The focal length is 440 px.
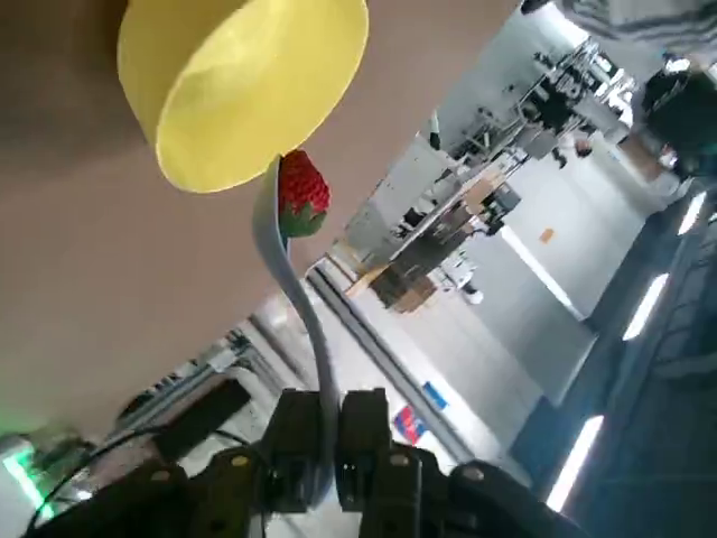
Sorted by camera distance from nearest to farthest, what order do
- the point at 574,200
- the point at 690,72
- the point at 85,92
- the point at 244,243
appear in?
the point at 85,92 < the point at 244,243 < the point at 690,72 < the point at 574,200

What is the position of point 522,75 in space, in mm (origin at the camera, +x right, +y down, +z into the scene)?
(1928, -2376, 5164)

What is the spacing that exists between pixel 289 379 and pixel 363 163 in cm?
365.0

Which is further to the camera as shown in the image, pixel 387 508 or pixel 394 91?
pixel 394 91

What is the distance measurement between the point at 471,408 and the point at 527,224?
10.066 ft

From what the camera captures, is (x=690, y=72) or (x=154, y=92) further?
(x=690, y=72)

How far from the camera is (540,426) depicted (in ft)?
16.907

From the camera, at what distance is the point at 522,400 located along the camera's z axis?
5.259m

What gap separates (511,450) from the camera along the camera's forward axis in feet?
15.999

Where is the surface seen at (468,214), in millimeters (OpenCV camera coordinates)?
(632, -348, 2563)

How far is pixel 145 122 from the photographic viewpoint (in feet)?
0.555

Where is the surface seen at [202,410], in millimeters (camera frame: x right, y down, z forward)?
(-573, 493, 1548)

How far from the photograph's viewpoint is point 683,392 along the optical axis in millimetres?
4114

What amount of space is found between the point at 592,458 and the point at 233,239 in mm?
4733

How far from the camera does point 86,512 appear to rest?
8.6 cm

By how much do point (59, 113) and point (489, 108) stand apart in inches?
225.98

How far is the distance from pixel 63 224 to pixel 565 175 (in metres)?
7.319

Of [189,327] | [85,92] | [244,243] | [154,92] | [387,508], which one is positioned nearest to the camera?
[387,508]

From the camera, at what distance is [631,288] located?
6.335 m

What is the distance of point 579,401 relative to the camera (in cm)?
521.9

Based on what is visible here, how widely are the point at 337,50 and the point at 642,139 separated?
2.029m

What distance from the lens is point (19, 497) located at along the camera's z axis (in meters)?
0.452

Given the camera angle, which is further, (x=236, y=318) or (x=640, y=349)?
(x=640, y=349)
